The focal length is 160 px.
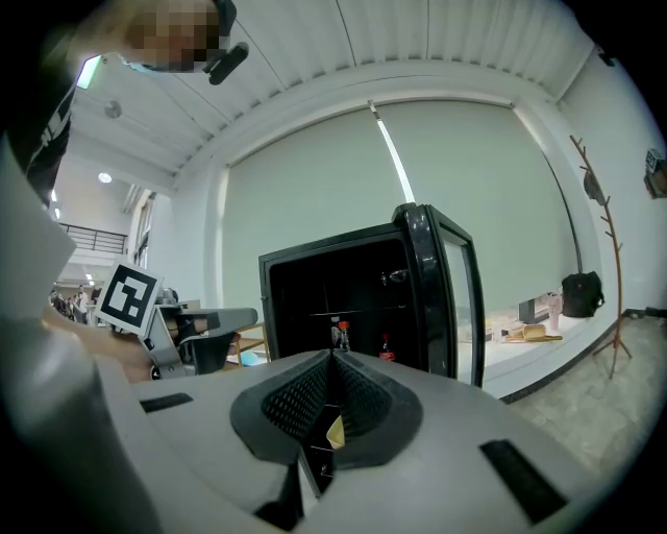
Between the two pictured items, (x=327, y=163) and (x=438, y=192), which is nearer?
(x=438, y=192)

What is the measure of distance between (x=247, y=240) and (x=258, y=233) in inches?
5.59

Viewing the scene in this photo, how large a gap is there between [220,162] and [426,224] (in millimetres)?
2270

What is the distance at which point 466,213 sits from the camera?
2.787 feet

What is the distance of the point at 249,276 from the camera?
126.0 centimetres

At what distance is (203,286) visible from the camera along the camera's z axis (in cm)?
118.0

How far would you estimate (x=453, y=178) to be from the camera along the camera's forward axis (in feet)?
2.891

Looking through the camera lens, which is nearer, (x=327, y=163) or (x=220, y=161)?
(x=327, y=163)

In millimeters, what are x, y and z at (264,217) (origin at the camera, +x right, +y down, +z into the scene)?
(-610, -450, 1272)

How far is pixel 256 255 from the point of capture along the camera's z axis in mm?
1256

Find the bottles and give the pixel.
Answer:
(344,334)

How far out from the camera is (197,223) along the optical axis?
1297 millimetres

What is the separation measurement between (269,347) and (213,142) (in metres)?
2.274

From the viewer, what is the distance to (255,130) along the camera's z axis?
124.2cm

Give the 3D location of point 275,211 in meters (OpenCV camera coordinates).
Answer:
(-0.494, -0.489, 1.243)

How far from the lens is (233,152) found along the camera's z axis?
1395 millimetres

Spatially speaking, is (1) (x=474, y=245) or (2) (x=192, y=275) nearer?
(1) (x=474, y=245)

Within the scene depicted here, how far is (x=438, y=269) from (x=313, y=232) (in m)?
1.010
